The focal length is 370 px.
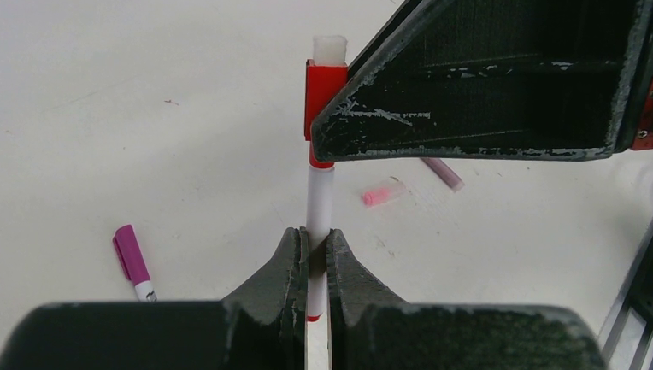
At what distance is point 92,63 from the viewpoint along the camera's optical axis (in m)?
0.309

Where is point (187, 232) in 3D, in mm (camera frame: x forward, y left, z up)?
(271, 102, -35)

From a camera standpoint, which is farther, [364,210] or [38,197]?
[364,210]

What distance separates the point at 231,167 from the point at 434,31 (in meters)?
0.235

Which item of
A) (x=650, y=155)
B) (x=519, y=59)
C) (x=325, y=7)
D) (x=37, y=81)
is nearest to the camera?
(x=519, y=59)

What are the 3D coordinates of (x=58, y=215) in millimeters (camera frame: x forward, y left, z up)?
(249, 183, -21)

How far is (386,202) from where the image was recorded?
0.338 meters

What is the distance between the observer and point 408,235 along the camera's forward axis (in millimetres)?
330

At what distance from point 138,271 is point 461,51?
23.3cm

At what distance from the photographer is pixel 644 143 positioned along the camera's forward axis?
0.318 ft

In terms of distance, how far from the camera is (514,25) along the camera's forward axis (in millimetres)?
97

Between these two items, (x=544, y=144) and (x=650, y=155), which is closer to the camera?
(x=544, y=144)

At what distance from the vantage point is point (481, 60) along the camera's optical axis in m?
0.101

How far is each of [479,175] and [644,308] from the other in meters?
0.209

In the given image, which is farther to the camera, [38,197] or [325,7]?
[325,7]

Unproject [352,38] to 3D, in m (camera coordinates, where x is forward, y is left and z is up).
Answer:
(0.423, -0.029, 0.166)

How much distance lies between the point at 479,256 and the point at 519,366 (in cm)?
34.2

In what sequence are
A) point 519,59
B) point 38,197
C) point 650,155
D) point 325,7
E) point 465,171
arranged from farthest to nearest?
point 650,155 > point 325,7 > point 465,171 > point 38,197 > point 519,59

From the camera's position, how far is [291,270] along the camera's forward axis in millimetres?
98

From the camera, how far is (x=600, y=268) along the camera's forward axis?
38.6cm

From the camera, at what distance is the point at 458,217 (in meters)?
0.356

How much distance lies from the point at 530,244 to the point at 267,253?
10.38 inches

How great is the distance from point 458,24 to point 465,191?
29.9 cm
